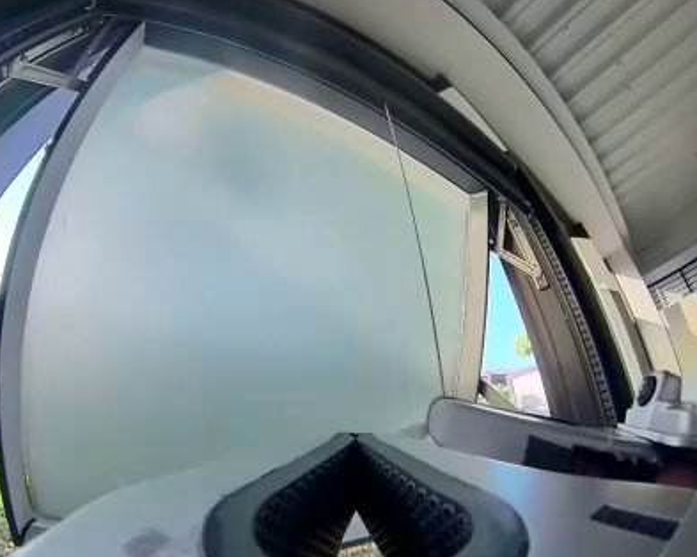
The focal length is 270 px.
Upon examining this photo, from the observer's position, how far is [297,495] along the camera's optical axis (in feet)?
0.215

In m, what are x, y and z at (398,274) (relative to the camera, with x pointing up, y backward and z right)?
(0.009, -0.502, 0.094)

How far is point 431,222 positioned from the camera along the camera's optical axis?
566 mm

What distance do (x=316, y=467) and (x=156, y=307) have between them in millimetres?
323

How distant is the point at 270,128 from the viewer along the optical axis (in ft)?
1.330

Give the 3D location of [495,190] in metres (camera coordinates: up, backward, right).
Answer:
(0.213, -0.579, 0.346)

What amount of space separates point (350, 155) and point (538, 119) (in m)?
1.320

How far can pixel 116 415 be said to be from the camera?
0.805 ft

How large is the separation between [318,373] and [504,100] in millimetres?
1451

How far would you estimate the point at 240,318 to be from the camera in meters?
0.349

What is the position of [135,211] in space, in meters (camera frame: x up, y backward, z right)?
(0.093, -0.296, -0.278)

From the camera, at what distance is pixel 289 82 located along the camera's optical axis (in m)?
0.406

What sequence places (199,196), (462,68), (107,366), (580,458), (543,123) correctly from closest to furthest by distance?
(580,458)
(107,366)
(199,196)
(462,68)
(543,123)

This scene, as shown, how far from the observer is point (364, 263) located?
0.467 meters

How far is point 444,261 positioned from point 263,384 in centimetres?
43.9

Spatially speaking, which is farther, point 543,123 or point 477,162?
point 543,123

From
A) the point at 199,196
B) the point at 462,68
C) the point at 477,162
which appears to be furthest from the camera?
the point at 462,68

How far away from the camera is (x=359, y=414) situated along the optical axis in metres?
0.416

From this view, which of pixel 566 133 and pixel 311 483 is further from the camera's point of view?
pixel 566 133

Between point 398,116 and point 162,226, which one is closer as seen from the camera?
point 162,226

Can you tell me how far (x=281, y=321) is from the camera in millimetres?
378

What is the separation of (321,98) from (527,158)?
1.464m

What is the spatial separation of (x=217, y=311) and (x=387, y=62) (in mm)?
489
